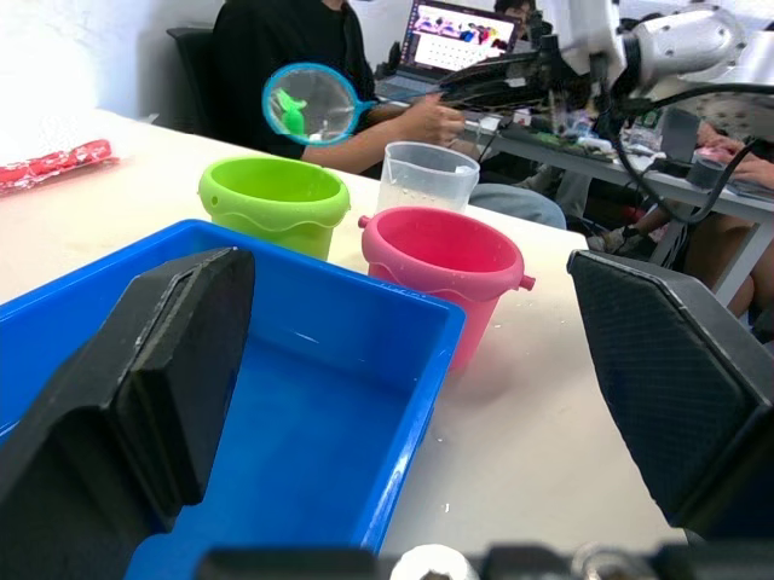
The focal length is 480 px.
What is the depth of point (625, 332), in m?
0.078
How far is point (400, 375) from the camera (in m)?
0.291
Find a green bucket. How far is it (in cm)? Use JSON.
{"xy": [240, 199], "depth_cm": 32.0}
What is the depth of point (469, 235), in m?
0.360
